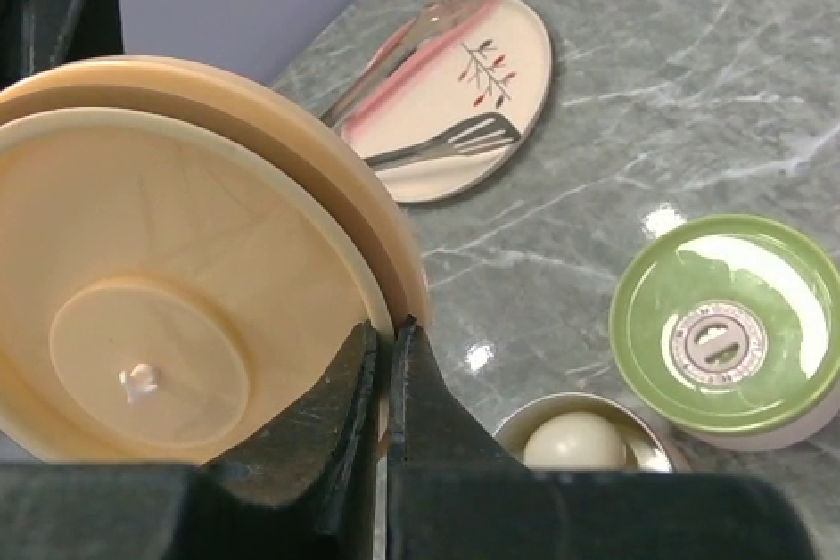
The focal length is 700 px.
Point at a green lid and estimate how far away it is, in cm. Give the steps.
Location: (732, 314)
Edges: (732, 216), (732, 434)
Span in the image = 434 - 216 = 218 px
Physical span ≈ 11.2 cm
Depth = focal length × physical span / span in the image = 700 × 11.2 / 218 = 36.0 cm
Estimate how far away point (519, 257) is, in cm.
51.7
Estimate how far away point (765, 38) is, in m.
0.475
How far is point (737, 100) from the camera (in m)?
0.469
